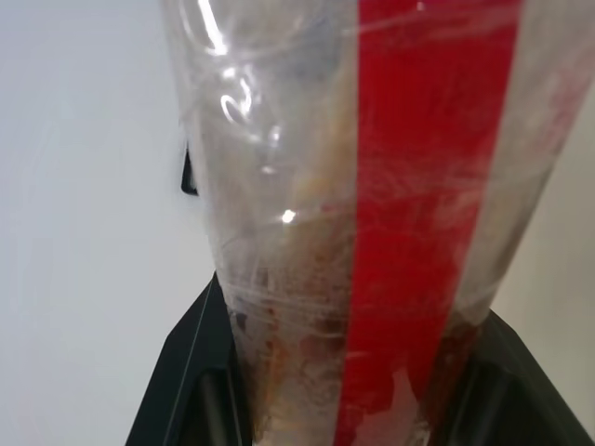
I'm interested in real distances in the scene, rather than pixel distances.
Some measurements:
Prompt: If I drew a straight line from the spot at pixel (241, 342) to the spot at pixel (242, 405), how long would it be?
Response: 11 millimetres

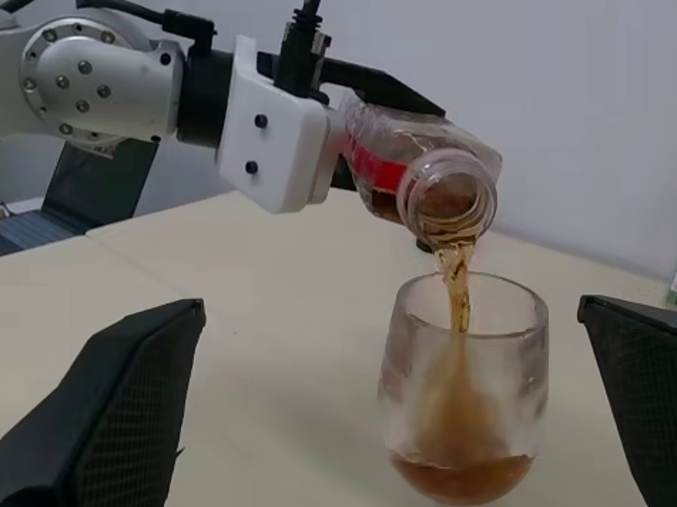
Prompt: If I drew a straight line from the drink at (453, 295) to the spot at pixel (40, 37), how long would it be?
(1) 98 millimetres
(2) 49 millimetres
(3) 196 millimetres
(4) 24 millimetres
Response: (3)

